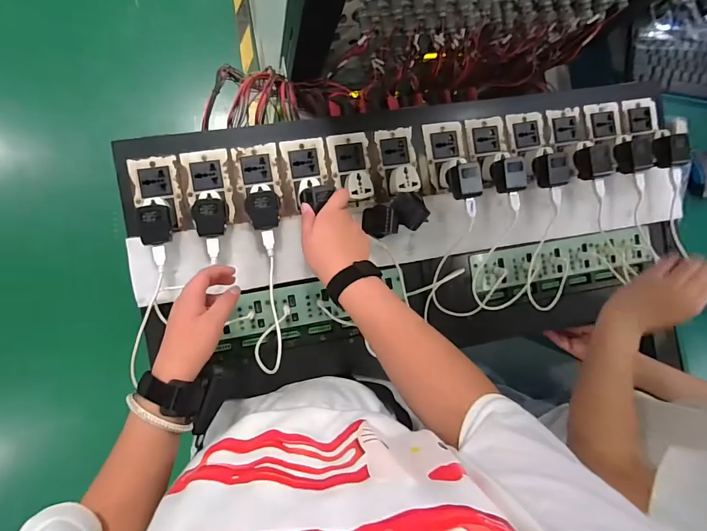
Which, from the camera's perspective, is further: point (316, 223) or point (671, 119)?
point (671, 119)

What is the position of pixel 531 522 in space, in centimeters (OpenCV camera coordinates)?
(10.4, 15.2, 24.5)

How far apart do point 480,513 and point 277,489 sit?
0.125 metres

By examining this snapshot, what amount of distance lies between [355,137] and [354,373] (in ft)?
1.173

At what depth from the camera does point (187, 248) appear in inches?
20.84

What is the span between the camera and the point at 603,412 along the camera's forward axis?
0.452m

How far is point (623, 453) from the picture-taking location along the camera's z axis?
1.382 feet

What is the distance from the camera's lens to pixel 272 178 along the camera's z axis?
1.820ft

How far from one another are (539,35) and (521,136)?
0.176 metres

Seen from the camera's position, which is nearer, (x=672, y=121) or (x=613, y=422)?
(x=613, y=422)

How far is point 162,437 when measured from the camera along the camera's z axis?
371 millimetres

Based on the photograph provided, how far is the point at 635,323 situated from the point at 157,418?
556 millimetres

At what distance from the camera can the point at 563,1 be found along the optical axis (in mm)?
621

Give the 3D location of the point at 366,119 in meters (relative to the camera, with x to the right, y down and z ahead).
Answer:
(0.017, -0.235, 0.620)

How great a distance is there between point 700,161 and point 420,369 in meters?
0.744

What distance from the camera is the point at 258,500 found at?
247 mm

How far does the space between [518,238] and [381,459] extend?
1.575ft

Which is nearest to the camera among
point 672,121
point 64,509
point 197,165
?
point 64,509

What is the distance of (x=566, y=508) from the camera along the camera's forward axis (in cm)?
26.0

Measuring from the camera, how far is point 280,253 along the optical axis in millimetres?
558

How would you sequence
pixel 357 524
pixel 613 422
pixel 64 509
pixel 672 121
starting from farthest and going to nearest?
pixel 672 121 → pixel 613 422 → pixel 64 509 → pixel 357 524

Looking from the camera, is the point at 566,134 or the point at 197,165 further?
the point at 566,134

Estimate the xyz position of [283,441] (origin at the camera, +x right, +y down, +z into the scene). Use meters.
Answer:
(-0.057, 0.139, 0.308)
